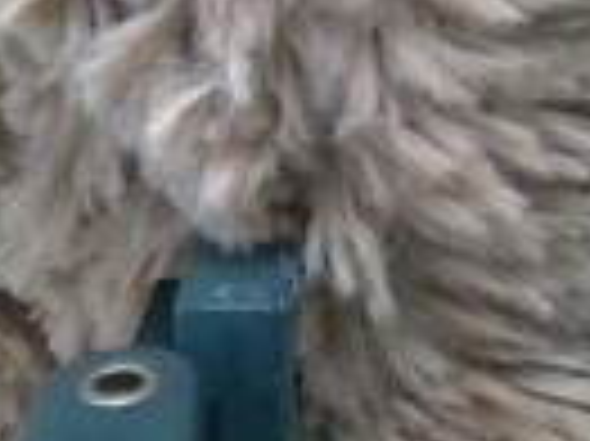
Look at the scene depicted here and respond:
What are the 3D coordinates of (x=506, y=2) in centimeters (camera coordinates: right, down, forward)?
(1.6, -1.6, 7.2)

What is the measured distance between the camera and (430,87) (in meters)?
0.074

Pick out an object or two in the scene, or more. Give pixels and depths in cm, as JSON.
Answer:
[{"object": "brown furry limb", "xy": [466, 375], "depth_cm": 8.0}]

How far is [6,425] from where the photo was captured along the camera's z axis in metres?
0.110

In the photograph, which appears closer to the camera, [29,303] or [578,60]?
[578,60]

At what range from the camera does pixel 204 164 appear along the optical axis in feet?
0.256

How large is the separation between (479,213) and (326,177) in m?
0.012

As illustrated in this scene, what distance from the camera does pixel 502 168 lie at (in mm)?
76

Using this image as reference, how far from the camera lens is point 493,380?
80 millimetres

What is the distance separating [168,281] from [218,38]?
2.4 cm

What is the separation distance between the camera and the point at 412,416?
0.265ft

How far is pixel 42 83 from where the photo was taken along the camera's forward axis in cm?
8.6

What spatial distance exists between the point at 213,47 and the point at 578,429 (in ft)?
0.137

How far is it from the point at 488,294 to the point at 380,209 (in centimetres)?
1.1

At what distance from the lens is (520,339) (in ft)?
0.259

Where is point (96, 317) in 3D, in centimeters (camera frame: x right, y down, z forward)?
(-1.9, 0.9, 9.6)
